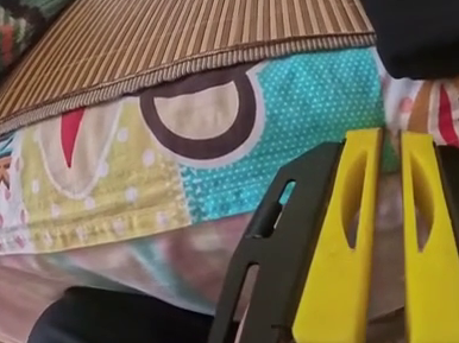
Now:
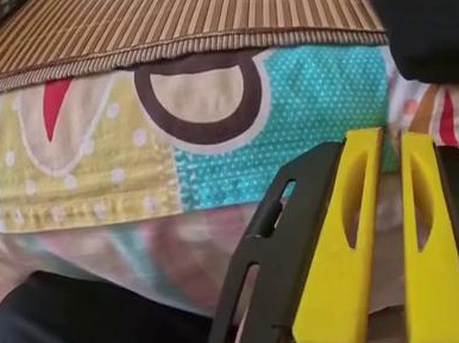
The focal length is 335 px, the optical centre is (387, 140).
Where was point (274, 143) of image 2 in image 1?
[271, 152]
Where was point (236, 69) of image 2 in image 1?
[230, 85]
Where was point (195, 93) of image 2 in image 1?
[195, 111]
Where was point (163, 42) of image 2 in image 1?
[164, 65]
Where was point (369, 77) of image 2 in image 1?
[361, 79]
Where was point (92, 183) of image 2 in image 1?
[109, 202]
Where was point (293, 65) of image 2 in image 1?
[285, 76]
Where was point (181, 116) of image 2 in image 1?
[183, 135]
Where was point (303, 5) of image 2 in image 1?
[296, 14]
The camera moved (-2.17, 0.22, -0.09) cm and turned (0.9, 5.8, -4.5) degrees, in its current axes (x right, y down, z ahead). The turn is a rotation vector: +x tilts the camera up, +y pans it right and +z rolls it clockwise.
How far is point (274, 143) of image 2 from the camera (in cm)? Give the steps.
In image 1: (271, 152)
Lens distortion: too large to triangulate
Depth by eye ≈ 17.1 cm
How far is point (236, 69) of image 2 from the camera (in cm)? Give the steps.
In image 1: (230, 85)
Lens distortion: too large to triangulate
Depth by eye ≈ 17.3 cm
